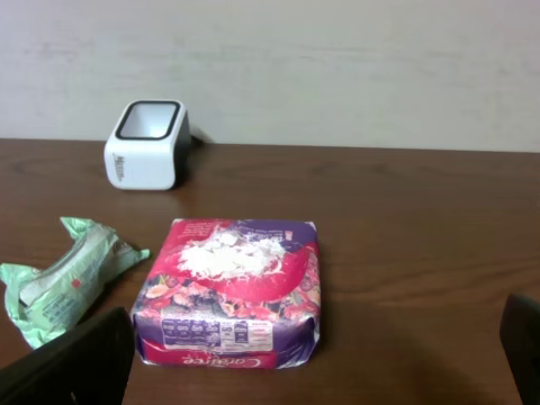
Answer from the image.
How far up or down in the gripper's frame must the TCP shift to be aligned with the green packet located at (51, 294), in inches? Move 4.1 inches down.
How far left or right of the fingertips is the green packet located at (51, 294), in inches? It comes to 7.6 inches left.
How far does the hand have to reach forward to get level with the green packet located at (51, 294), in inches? Approximately 5.6 inches.
